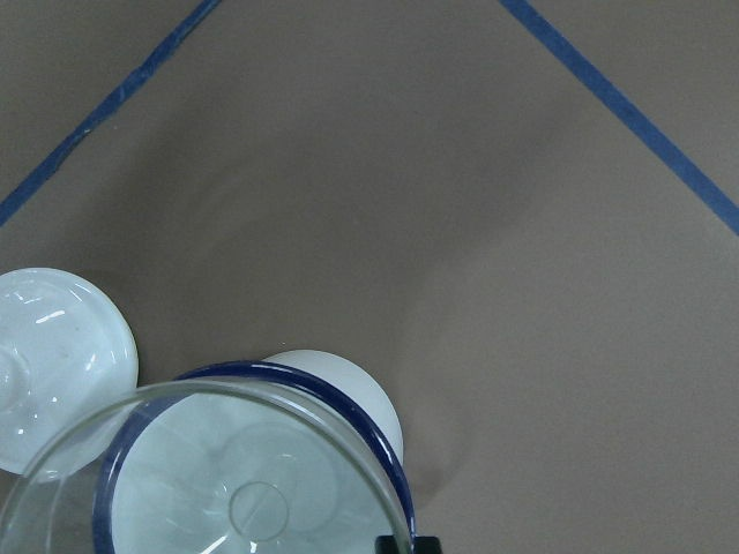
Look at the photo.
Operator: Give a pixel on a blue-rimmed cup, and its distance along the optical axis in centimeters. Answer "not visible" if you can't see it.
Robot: <372, 434>, 18 cm
